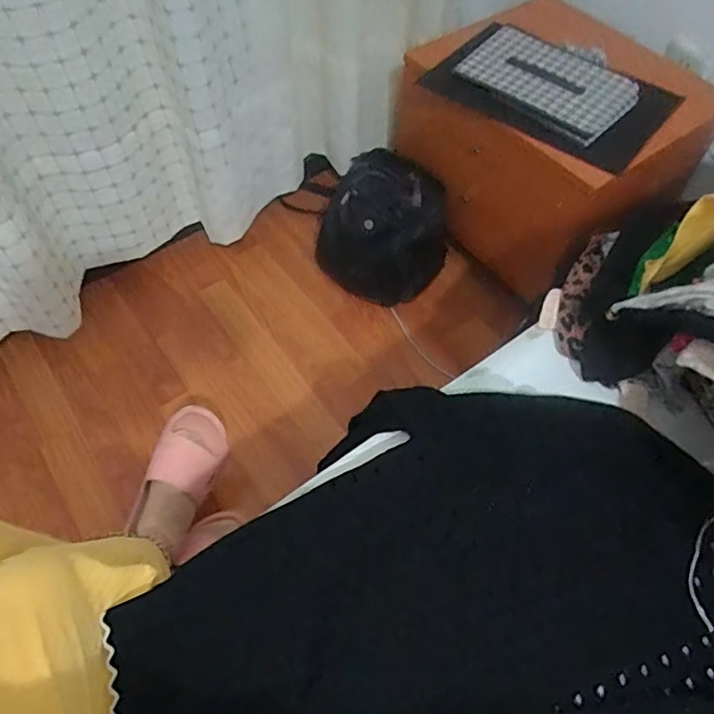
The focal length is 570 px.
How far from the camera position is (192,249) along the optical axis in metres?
1.37

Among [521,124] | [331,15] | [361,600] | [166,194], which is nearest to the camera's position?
[361,600]

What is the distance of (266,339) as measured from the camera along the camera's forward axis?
1.23 metres

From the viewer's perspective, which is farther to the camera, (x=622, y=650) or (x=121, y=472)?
(x=121, y=472)

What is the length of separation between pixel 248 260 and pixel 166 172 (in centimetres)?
27.4

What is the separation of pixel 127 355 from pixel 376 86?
794mm

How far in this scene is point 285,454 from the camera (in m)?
1.15

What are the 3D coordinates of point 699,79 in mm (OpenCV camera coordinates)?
(661, -537, 1108)

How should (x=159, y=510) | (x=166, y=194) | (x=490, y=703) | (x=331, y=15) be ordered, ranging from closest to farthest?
(x=490, y=703) < (x=159, y=510) < (x=331, y=15) < (x=166, y=194)

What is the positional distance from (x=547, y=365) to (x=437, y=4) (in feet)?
2.91

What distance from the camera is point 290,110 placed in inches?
48.86

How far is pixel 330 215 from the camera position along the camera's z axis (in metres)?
1.27

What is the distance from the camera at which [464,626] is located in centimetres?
46.8

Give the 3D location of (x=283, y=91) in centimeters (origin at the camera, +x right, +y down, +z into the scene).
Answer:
(-15.4, -55.3, 119.7)

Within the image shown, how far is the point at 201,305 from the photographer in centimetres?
128.6

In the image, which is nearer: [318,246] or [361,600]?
[361,600]

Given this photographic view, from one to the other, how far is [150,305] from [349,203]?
496 millimetres

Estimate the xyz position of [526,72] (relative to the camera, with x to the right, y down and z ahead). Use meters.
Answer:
(0.303, -0.510, 1.028)

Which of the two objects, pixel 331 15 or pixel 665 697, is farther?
pixel 331 15

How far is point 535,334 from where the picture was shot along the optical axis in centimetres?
67.3

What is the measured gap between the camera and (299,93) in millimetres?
1225

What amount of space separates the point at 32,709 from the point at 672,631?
0.49 meters

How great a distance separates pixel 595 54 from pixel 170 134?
2.719 feet
